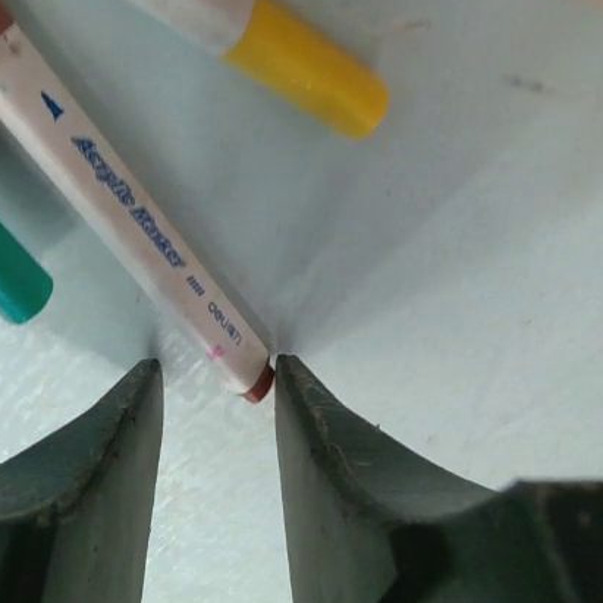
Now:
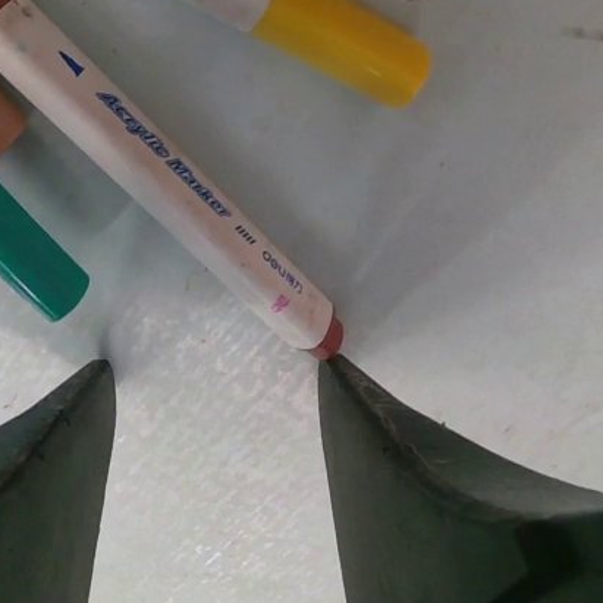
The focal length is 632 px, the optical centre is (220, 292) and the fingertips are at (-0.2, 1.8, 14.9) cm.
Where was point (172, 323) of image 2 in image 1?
[119, 334]
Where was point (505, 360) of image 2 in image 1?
[432, 374]
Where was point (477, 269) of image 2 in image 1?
[412, 289]
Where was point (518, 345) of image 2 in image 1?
[444, 361]
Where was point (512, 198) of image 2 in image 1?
[448, 227]
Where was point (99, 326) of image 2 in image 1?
[44, 334]
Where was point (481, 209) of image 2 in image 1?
[420, 235]
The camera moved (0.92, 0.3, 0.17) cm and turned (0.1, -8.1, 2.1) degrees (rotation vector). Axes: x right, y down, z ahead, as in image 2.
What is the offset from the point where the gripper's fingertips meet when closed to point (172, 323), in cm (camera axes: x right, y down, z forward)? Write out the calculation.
Same point in image 1: (119, 334)
Lens distortion: small
Without the rotation = (119, 334) rotated by (-0.1, 8.1, -2.1) degrees = (211, 337)
Shift in x = 211 - 172 = 39 px
Pixels from centre = 211 - 220 = -9 px
Depth = (focal length × move right - pixels from centre × move ahead) / shift = (632 × 0.92 - (-9) × 0.17) / 39 = (581.44 - (-1.53)) / 39 = 582.97 / 39 = 14.9 cm
Right of the camera = (x - centre x) × depth / focal length = (172 - 220) × 14.9 / 632 = -1.1 cm
Down from the camera = (y - centre y) × depth / focal length = (323 - 292) × 14.9 / 632 = 0.7 cm
Offset = (right, down, depth) - fingertips = (-1.1, 0.7, 14.9) - (-0.2, 1.8, 14.9) = (-0.9, -1.1, 0.0) cm
Between the fingers? maybe
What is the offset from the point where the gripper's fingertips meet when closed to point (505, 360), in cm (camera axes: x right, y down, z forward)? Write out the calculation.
Same point in image 1: (432, 374)
Lens distortion: small
Without the rotation = (432, 374) rotated by (-0.1, 8.1, -2.1) degrees = (540, 370)
Shift in x = 540 - 505 = 35 px
Pixels from centre = 540 - 220 = 320 px
Depth = (focal length × move right - pixels from centre × move ahead) / shift = (632 × 0.92 - 320 × 0.17) / 35 = (581.44 - 54.4) / 35 = 527.04 / 35 = 15.1 cm
Right of the camera = (x - centre x) × depth / focal length = (505 - 220) × 15.1 / 632 = 6.8 cm
Down from the camera = (y - centre y) × depth / focal length = (360 - 292) × 15.1 / 632 = 1.6 cm
Offset = (right, down, depth) - fingertips = (6.8, 1.6, 15.1) - (-0.2, 1.8, 14.9) = (7.0, -0.2, 0.2) cm
Between the fingers? no
